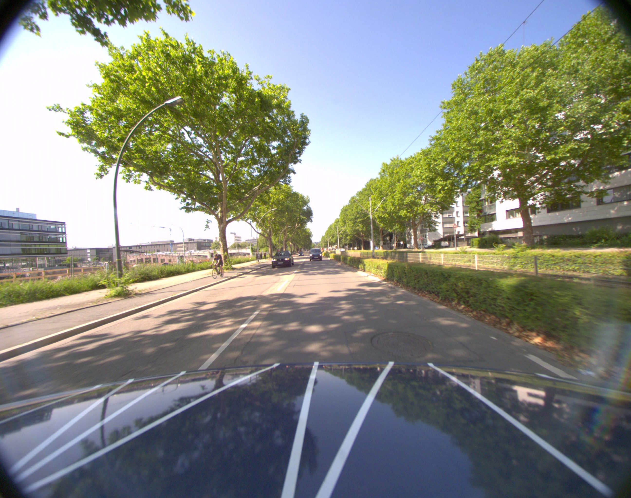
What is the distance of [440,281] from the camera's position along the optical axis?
5.48 metres

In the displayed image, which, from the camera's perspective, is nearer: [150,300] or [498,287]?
[498,287]

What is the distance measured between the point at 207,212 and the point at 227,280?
11.6m

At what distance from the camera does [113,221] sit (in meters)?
9.51

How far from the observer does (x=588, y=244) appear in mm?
20493

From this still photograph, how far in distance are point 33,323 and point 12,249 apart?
10515cm

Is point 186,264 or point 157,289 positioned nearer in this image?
point 157,289

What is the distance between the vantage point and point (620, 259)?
734 cm

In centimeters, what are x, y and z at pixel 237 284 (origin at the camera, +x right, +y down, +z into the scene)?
(-462, 192, 1299)

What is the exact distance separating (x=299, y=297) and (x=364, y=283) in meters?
3.56

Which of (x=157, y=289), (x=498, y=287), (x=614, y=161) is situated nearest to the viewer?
(x=498, y=287)

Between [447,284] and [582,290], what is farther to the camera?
[582,290]

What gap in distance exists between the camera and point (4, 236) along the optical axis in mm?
66259

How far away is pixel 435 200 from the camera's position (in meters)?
40.0

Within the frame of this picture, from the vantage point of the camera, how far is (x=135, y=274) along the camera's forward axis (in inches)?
569

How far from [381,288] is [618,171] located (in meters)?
35.3

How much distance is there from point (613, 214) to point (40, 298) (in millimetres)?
47505

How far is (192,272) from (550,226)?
154 ft

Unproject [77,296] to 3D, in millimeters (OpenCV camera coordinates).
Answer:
(-11278, 2118, 10428)

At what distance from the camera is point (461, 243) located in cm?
4289

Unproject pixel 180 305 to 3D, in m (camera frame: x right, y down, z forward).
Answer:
(-5.05, 2.00, 8.19)

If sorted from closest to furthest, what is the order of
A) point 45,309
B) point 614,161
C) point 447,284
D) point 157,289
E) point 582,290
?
1. point 447,284
2. point 582,290
3. point 45,309
4. point 157,289
5. point 614,161

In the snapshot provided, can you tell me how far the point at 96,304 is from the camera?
8539 millimetres
